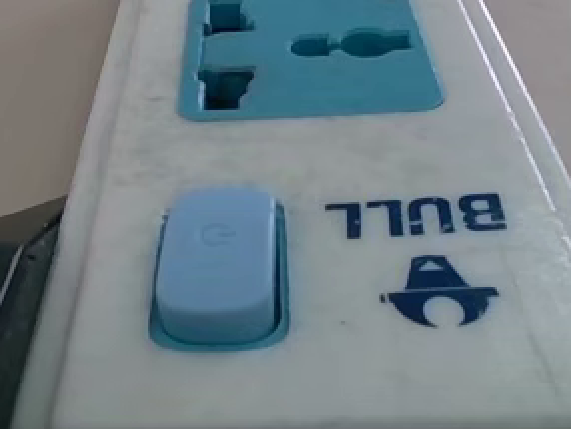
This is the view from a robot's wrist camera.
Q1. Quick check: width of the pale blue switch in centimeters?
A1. 1.0 cm.

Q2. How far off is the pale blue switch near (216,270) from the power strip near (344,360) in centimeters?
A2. 1.3 cm.

